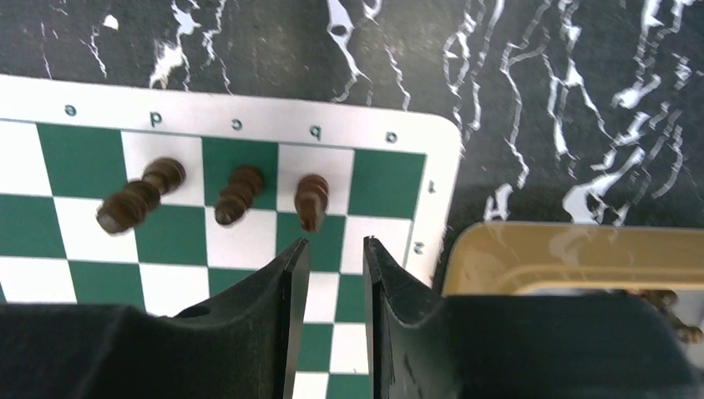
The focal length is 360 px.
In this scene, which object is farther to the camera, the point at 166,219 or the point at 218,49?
the point at 166,219

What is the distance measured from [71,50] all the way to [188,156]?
6.4 centimetres

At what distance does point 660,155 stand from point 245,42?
223 mm

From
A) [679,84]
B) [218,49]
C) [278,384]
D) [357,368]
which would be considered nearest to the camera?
[278,384]

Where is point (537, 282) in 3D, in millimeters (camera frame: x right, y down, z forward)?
(79, 35, 152)

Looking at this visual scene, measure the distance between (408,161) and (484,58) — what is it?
6.0 centimetres

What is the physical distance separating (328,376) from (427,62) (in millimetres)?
202

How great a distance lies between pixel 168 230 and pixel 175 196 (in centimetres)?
2.0

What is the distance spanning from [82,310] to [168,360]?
0.016 meters

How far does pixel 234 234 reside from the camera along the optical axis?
0.195 meters

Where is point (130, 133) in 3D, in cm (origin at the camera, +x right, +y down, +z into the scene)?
(-10.5, -3.1, 17.1)

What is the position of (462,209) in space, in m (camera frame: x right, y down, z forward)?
(0.061, 0.006, 0.200)

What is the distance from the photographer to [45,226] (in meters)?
0.185

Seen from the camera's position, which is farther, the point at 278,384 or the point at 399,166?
the point at 399,166

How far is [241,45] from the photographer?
6.32 inches

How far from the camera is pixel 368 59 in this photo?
6.56 inches

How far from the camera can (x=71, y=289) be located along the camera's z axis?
201 millimetres

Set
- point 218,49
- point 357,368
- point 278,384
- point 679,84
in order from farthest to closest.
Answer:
point 357,368
point 679,84
point 218,49
point 278,384

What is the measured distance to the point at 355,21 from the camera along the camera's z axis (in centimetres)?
16.0

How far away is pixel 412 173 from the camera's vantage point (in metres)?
0.189

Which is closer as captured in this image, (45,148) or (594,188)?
(45,148)

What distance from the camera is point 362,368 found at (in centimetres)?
23.8

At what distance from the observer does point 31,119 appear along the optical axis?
0.541 ft
